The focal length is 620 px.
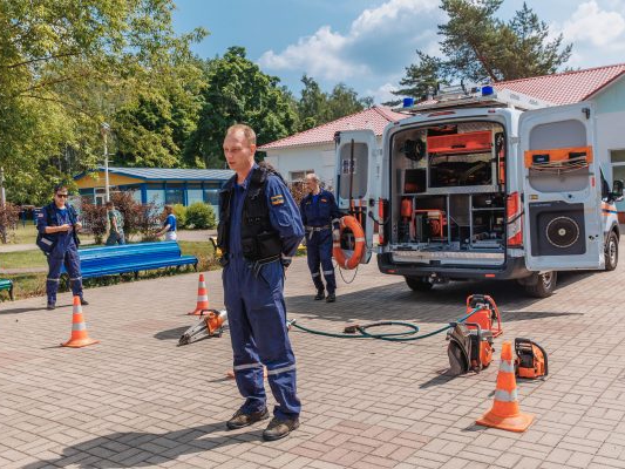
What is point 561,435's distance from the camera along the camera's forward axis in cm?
423

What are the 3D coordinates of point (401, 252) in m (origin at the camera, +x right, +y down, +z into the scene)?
(1.36, 0.28, 9.59)

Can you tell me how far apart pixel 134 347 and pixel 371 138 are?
197 inches

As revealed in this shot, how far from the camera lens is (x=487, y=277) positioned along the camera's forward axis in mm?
8649

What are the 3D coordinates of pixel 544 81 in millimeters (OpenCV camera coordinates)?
(11095, -7315, 30010)

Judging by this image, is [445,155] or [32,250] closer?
[445,155]

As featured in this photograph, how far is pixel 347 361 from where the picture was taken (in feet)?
21.0

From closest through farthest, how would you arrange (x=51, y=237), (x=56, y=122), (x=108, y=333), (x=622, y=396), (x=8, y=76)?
1. (x=622, y=396)
2. (x=108, y=333)
3. (x=51, y=237)
4. (x=8, y=76)
5. (x=56, y=122)

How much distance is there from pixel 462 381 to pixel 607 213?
7.28m

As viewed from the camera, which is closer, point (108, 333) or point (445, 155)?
point (108, 333)

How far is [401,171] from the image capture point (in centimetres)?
1035

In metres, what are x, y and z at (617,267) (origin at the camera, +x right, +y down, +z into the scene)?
(6.14, 0.67, 12.66)

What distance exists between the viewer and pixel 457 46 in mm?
43825

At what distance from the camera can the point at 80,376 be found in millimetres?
6260

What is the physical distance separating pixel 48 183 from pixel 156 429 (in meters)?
13.0

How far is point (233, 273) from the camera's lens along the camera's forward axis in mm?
4449

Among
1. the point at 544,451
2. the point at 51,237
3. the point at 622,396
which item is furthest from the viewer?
the point at 51,237

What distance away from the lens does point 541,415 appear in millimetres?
4621

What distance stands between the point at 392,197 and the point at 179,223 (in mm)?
27627

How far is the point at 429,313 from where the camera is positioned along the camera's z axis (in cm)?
872

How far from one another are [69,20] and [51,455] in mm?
11451

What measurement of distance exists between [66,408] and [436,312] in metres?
5.21

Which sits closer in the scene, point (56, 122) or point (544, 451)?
point (544, 451)
